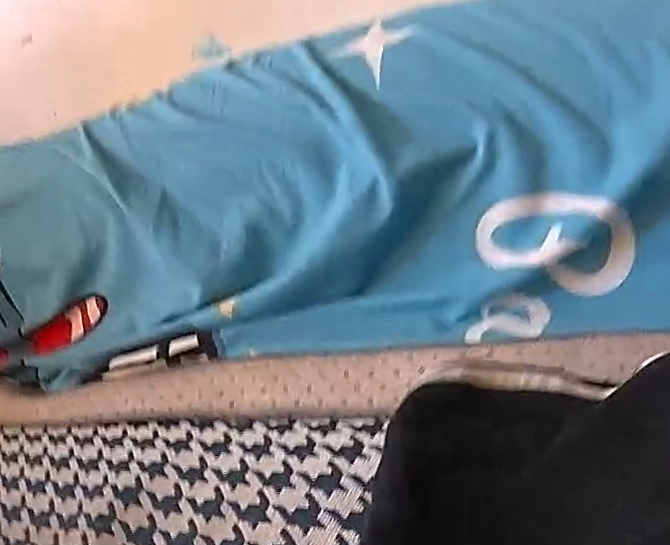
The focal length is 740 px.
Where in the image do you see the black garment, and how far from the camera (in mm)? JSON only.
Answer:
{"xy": [652, 507], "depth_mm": 182}

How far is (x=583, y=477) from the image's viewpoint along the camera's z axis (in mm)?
208

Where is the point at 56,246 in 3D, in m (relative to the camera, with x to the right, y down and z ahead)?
(-0.178, -0.023, 0.461)

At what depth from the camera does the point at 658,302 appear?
0.982 ft

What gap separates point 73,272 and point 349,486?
0.846ft

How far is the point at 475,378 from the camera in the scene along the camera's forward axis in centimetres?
30.1

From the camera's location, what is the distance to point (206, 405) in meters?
0.379

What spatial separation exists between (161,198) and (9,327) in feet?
0.576

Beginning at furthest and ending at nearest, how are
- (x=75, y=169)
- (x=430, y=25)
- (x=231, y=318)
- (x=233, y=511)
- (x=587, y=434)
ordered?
1. (x=75, y=169)
2. (x=231, y=318)
3. (x=430, y=25)
4. (x=233, y=511)
5. (x=587, y=434)

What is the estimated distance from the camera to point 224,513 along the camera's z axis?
0.297 m

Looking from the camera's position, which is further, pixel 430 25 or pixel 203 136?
pixel 203 136

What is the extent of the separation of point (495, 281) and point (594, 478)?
0.447 ft

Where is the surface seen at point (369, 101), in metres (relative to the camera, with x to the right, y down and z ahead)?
(0.017, -0.083, 0.352)

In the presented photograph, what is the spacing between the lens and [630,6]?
0.300m

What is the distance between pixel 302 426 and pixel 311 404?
0.012 meters

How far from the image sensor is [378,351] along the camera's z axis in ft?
1.144

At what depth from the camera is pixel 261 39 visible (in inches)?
18.05

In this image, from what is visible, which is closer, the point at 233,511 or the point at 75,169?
the point at 233,511
